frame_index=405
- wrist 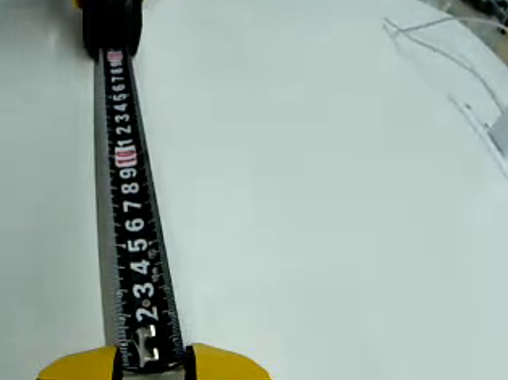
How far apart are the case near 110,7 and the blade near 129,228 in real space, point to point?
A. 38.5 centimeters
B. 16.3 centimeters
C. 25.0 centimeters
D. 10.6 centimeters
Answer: B
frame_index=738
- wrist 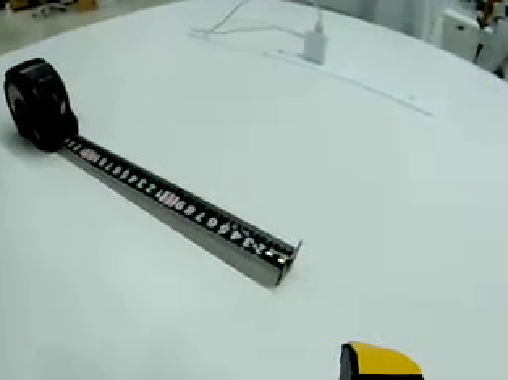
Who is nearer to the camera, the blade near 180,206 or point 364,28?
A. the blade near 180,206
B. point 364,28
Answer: A
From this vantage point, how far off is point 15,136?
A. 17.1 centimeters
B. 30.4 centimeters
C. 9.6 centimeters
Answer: B
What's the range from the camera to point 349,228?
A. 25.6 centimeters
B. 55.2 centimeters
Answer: A
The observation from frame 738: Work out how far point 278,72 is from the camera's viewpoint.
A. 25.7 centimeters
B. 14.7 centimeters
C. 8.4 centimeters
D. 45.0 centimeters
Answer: D
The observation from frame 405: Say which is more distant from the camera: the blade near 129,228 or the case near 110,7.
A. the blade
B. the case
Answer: B
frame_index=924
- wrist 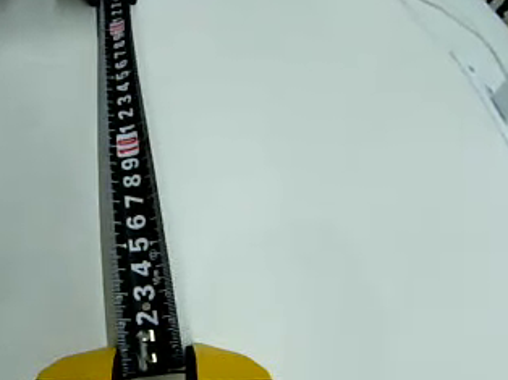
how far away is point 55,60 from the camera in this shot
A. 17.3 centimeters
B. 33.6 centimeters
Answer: A
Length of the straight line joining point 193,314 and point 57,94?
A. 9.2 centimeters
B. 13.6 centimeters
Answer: B
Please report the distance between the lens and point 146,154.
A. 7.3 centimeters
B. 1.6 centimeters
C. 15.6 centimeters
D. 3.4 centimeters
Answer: C
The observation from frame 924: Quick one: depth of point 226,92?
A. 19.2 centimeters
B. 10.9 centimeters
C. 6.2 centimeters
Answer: A
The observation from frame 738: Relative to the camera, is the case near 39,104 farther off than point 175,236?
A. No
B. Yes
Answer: B
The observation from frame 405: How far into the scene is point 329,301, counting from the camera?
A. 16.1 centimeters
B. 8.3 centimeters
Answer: A
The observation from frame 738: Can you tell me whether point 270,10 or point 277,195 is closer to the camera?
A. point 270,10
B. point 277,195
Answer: B
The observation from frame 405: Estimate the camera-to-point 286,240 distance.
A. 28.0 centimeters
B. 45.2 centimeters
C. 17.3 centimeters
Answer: C
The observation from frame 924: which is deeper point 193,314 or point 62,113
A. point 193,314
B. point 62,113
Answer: B
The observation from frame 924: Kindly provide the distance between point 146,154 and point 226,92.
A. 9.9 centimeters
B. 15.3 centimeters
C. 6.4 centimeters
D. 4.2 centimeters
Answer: C
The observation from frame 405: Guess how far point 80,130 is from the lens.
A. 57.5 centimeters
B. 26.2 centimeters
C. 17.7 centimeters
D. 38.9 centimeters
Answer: C
